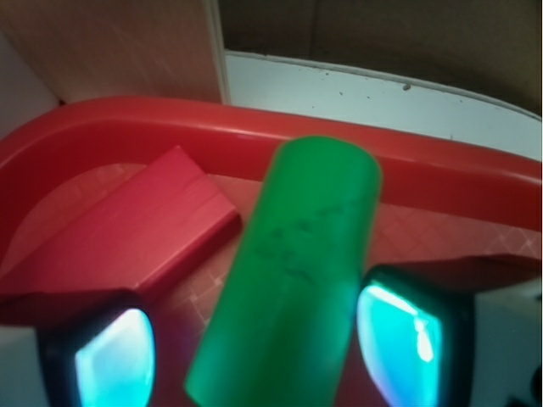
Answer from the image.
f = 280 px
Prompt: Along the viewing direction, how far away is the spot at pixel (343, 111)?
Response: 10.2 centimetres

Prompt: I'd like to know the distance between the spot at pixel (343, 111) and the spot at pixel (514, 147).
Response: 6.9 centimetres

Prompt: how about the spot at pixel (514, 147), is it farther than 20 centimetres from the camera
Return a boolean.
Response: false

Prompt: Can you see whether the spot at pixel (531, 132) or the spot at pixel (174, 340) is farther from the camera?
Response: the spot at pixel (531, 132)

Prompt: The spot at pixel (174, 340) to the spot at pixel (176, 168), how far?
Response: 4.6 centimetres

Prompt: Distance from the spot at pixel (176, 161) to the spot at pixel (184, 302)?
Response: 3.9 centimetres

